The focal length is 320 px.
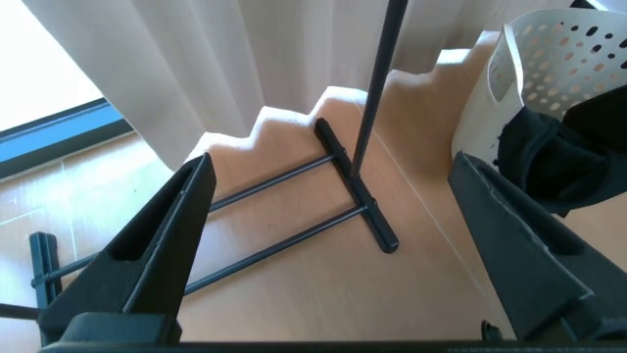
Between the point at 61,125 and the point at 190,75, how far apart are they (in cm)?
49.2

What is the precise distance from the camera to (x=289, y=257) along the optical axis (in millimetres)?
774

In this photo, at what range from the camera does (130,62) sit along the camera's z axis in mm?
573

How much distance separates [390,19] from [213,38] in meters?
0.346

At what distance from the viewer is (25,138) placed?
2.819 ft

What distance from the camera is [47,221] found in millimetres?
813

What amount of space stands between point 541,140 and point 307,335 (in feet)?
1.926

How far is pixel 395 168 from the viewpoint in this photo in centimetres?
88.5

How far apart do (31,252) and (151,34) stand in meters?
0.602

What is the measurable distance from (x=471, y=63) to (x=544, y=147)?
2.069 ft

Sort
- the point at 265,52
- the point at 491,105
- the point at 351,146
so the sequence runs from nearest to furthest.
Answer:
the point at 491,105
the point at 265,52
the point at 351,146

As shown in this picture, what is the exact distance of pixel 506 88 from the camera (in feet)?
1.966

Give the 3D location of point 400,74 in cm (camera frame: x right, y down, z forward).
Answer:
(29.0, -33.3, 103.6)

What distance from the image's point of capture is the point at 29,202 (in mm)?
838

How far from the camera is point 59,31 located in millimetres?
456

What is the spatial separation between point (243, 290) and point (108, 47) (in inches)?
21.73

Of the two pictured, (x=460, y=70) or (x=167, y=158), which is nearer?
(x=167, y=158)

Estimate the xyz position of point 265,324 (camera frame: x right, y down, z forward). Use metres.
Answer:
(-0.101, 0.326, 0.706)

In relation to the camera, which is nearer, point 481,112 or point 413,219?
point 481,112

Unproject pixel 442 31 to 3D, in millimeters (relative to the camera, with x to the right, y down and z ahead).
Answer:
(354, -389, 855)

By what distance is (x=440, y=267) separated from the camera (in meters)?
0.763

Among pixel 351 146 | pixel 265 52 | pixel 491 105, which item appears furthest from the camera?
pixel 351 146

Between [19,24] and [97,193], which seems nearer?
[19,24]
